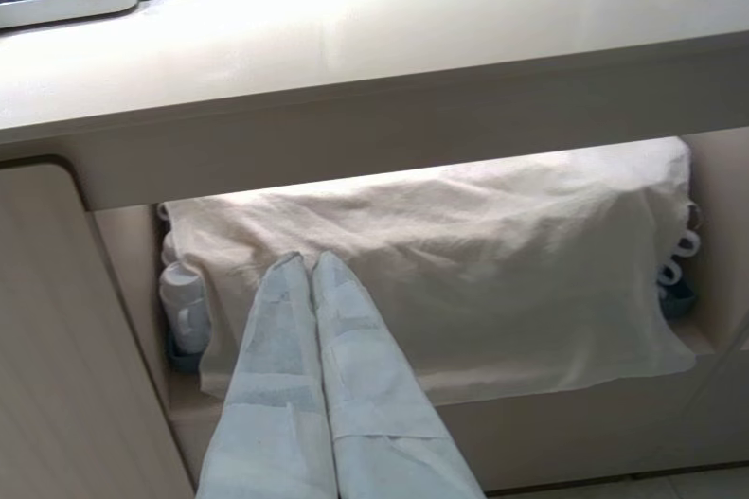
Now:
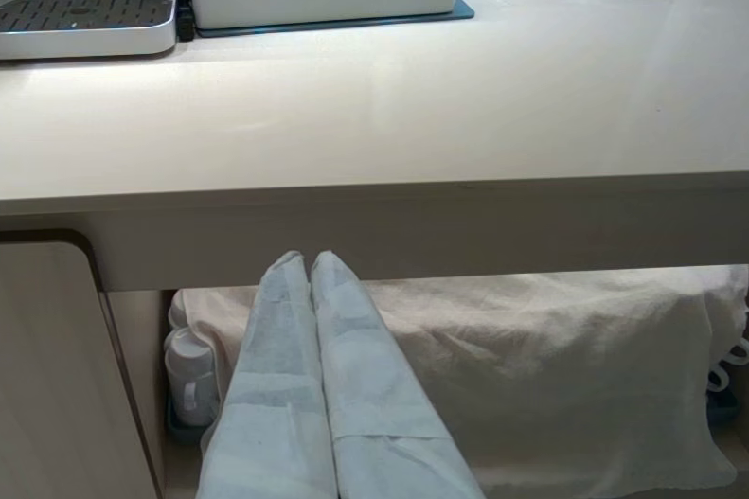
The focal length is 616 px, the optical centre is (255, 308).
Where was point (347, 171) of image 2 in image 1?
[278, 82]
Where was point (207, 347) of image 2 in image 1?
[196, 275]
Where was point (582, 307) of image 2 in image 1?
[533, 212]
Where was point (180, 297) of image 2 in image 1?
[170, 236]
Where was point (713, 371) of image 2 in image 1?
[666, 265]
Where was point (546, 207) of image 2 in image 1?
[452, 98]
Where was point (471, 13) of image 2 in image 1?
out of view
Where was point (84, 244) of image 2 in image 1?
[68, 166]
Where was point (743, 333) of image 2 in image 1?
[688, 225]
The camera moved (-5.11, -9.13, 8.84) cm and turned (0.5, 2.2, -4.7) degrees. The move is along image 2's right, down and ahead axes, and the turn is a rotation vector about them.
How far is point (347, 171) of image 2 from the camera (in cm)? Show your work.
Same point in image 1: (278, 82)
Lens distortion: small
Without the rotation = (278, 82) rotated by (-0.5, -2.2, 4.7) degrees = (272, 90)
Disparity in y = 90 - 171 = -81 px
Pixels from centre = 90 - 308 = -218 px
Depth = (focal length * move down - pixels from centre * move ahead) / disparity = (616 * (-9.13) - (-218) * 8.84) / (-81) = (-5624.08 - (-1927.12)) / (-81) = -3696.96 / (-81) = 45.6 cm
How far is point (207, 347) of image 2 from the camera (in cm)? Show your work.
Same point in image 1: (196, 275)
Lens distortion: small
Without the rotation = (196, 275) rotated by (-0.5, -2.2, 4.7) degrees = (175, 275)
Disparity in y = 275 - 347 = -72 px
Pixels from centre = 275 - 308 = -33 px
Depth = (focal length * move down - pixels from centre * move ahead) / disparity = (616 * (-9.13) - (-33) * 8.84) / (-72) = (-5624.08 - (-291.72)) / (-72) = -5332.36 / (-72) = 74.1 cm
